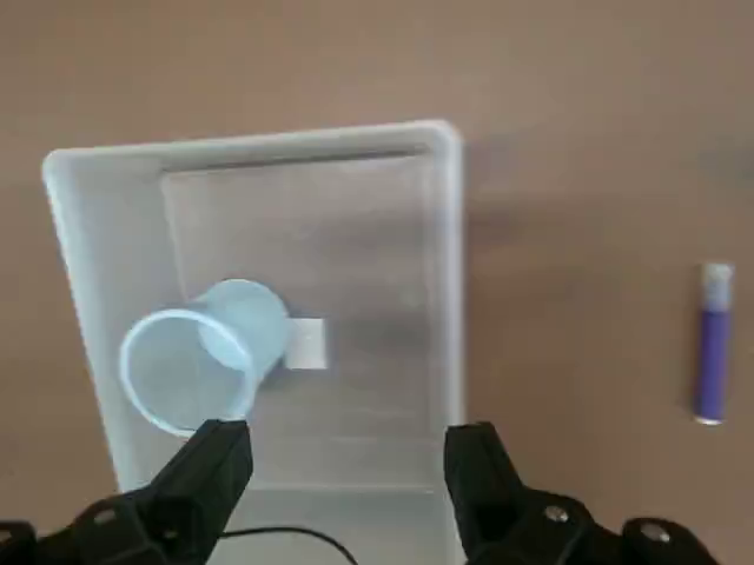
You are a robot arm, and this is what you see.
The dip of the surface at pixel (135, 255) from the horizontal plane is 85°.
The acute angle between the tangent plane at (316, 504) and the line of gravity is 14°.
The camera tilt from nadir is 15°.
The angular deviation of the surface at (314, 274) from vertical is 90°.
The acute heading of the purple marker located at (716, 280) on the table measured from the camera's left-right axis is 84°.
